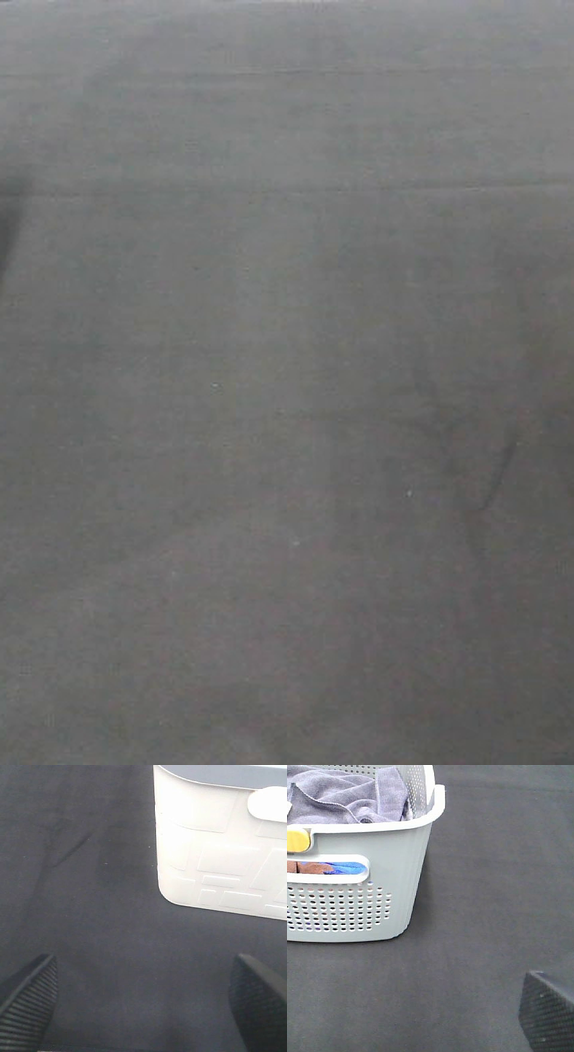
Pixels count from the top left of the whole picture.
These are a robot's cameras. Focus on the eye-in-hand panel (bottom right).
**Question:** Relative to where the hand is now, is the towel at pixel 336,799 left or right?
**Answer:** left

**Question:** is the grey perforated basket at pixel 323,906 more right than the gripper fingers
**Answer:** no

